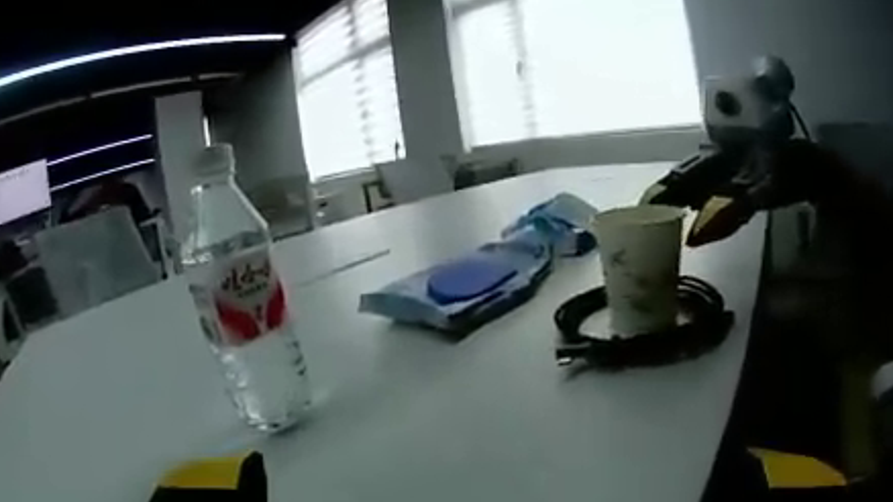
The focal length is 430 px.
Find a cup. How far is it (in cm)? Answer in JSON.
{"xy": [639, 239], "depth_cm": 27.9}
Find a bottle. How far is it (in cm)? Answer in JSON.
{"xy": [237, 288], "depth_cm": 20.2}
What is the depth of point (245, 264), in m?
0.205
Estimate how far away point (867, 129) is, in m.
1.554
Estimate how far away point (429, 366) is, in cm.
30.3
